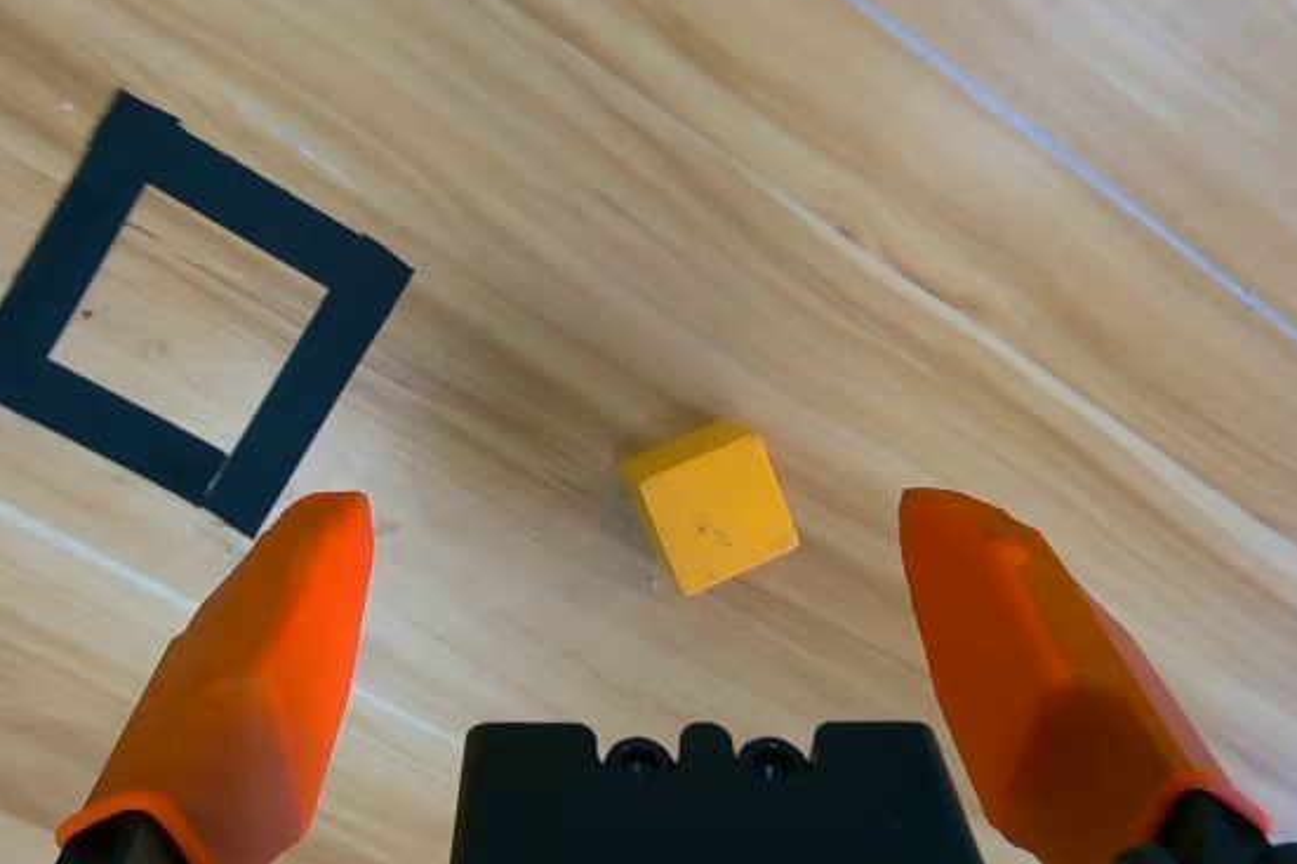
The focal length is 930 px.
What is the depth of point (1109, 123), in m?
0.324
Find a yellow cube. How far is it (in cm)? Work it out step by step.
Location: (707, 493)
Opposite edges: (650, 531), (776, 478)
Apparent size = √((776 - 650)² + (531 - 478)²) = 137 px
Physical size ≈ 4.2 cm
Depth = focal length × physical size / apparent size = 930 × 4.2 / 137 = 28.5 cm
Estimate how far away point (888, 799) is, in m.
0.076
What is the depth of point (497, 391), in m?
0.306
